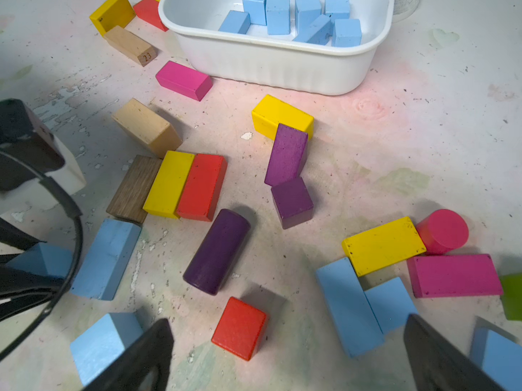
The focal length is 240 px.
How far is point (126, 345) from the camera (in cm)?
16.8
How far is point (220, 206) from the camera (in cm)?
23.3
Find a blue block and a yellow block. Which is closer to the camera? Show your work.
Blue block: at (361, 337), depth ~ 17.1 cm
Yellow block: at (383, 246), depth ~ 19.6 cm
Depths: 17.1 < 19.6
Answer: blue block
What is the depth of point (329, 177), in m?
0.241
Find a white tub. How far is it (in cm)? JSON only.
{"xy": [253, 57], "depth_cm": 25.5}
